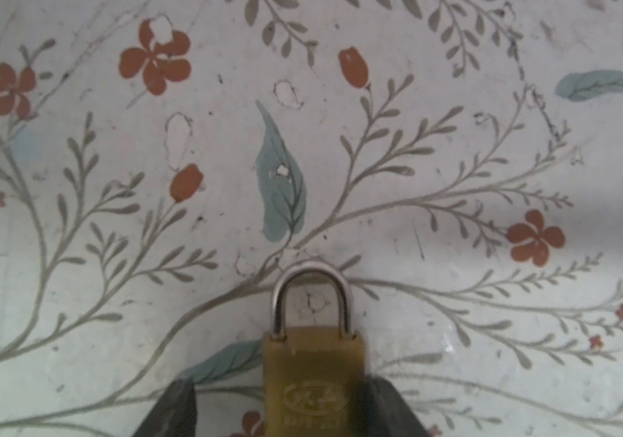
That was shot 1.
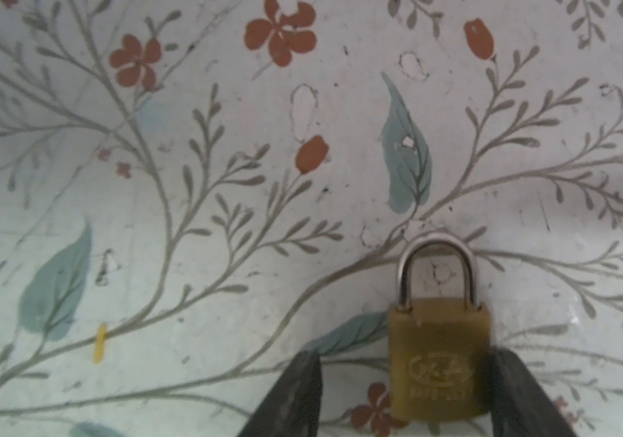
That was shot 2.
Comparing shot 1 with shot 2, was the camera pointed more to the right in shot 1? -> yes
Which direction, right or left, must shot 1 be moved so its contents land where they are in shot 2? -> right
